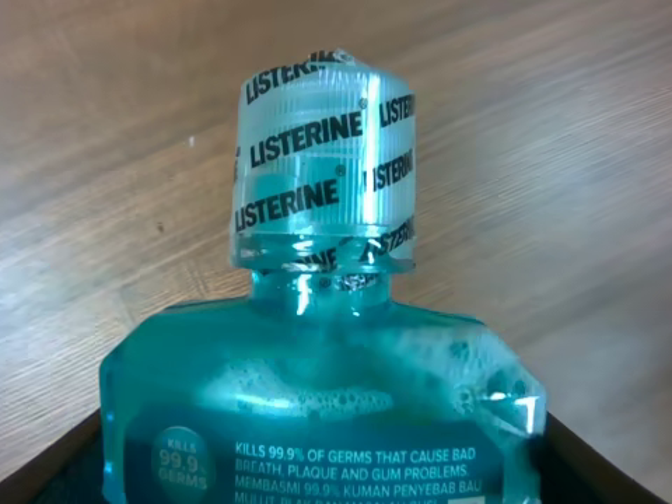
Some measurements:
Report the depth value at pixel (661, 382). In centimetres, please. A rough figure will do.
Approx. 28 cm
What depth does the camera see the blue bottle @ (319, 406) at in centimetres? A rough figure will do.
Approx. 6 cm
If I'm looking through this camera, how far away is pixel (535, 324) in centimetres? A rough figure will do.
Approx. 26 cm
Work out how far pixel (325, 101) is from the camera's viewpoint. In centimetres, please. A rough figure will do.
Approx. 7 cm
How far off is pixel (661, 382) from the blue bottle @ (319, 406) in centimetres? A rough figure will do.
Approx. 30 cm
Which is nearer to us in this shot, pixel (213, 389) or pixel (623, 447)?
Pixel (213, 389)
